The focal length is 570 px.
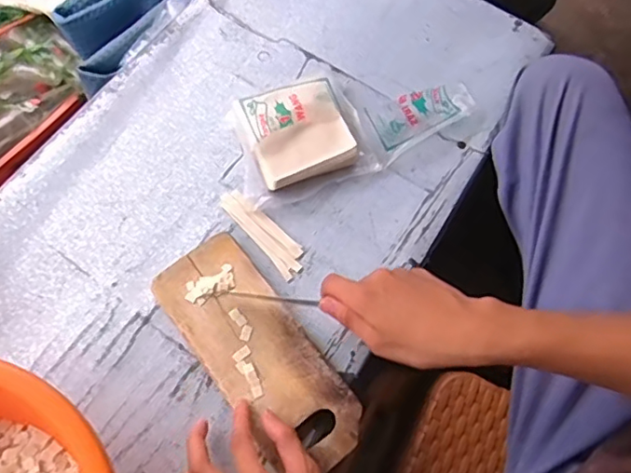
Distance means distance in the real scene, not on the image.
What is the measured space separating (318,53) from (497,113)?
0.218 metres

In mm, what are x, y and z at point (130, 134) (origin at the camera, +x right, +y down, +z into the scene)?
(-199, -111, 618)

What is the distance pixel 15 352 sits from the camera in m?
0.545

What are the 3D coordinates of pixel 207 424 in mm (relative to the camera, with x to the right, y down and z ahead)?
(-92, 160, 511)

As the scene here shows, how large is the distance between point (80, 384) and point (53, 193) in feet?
0.627

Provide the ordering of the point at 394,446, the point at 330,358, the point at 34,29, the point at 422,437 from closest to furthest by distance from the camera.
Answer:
the point at 330,358 < the point at 422,437 < the point at 394,446 < the point at 34,29

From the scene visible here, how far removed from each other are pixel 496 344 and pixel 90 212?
410 mm

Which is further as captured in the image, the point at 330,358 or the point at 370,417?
the point at 370,417

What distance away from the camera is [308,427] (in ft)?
1.763

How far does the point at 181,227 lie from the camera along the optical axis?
0.589 meters

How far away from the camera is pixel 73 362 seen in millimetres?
545

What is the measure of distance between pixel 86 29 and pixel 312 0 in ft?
1.151

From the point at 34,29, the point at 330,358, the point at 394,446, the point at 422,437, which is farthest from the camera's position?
the point at 34,29

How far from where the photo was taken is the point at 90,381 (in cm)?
54.1

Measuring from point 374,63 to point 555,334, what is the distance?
1.231 feet

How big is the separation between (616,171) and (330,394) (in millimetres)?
335

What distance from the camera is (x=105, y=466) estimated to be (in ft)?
1.381

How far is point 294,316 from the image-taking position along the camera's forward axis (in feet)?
1.817

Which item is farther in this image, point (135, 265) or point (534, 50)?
point (534, 50)

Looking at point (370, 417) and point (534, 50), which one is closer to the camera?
point (534, 50)

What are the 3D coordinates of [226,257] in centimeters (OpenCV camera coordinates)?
(-8.6, 1.9, 56.5)

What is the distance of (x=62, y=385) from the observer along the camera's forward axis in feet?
1.772

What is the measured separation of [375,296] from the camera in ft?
1.527
